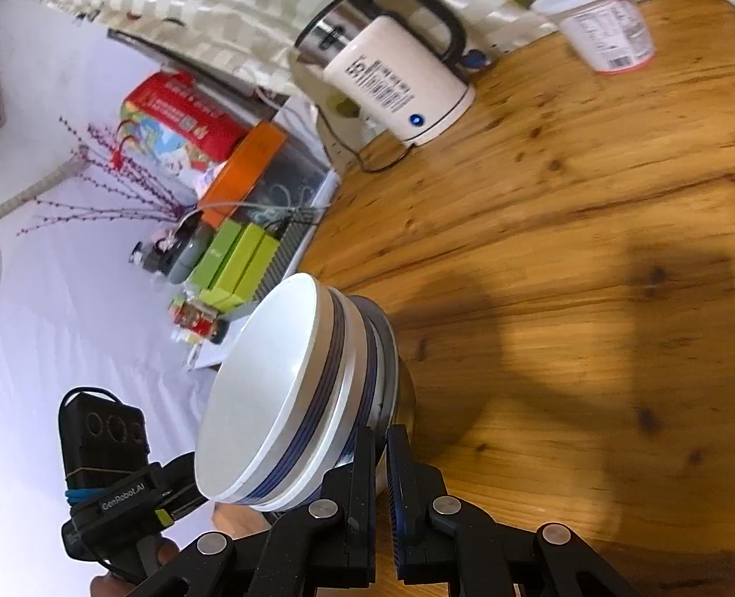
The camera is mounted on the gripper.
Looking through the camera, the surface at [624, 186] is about 18.5 cm away.
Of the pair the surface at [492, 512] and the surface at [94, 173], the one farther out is the surface at [94, 173].
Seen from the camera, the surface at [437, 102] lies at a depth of 42.4 cm.
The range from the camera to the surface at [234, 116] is 75.8 cm.
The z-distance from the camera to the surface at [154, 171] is 89.4 cm.
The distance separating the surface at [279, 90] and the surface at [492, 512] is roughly 67.0 cm.
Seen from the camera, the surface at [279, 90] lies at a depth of 55.1 cm.
